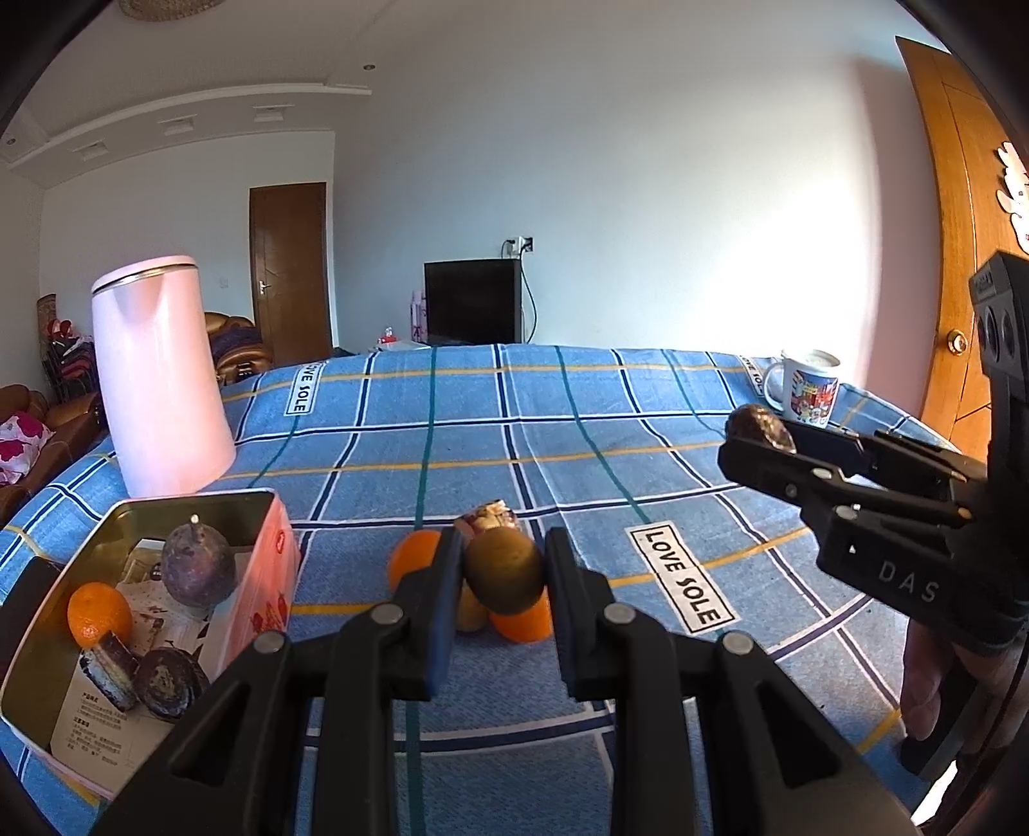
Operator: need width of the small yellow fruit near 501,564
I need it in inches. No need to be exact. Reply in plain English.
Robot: 1 in or so.
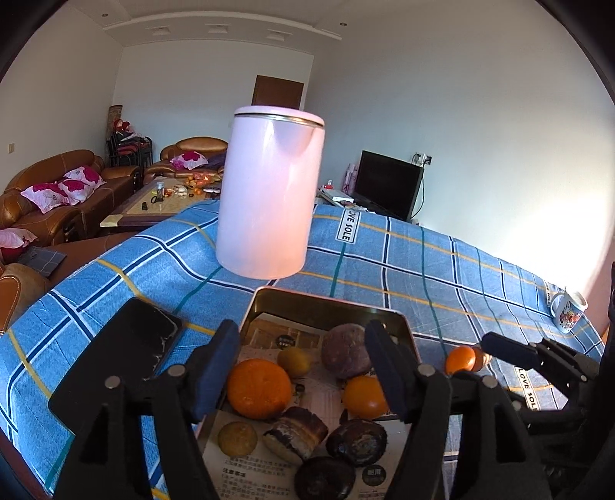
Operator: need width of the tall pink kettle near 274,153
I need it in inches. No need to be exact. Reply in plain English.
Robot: 5 in or so.
